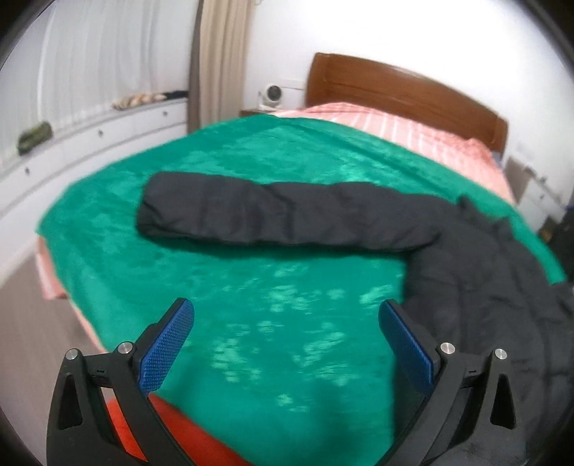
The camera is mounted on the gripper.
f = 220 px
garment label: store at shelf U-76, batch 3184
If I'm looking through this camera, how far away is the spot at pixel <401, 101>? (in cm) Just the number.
135.7
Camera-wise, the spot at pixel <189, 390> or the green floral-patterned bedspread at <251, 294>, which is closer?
spot at pixel <189, 390>
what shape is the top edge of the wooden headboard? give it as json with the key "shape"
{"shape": "curved"}
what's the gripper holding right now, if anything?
nothing, it's empty
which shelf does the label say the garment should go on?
the label says it goes on shelf U-76.
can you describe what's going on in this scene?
it's a bedroom with a bed under a green patterned cover, and a dark garment with long sleeves is spread out on top. there's a wooden headboard at the back with some pinkish fabric near it, and white cabinets along the left. two black gripper fingers with blue pads reach in from the bottom of the view.
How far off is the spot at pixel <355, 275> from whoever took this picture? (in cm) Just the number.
24.9
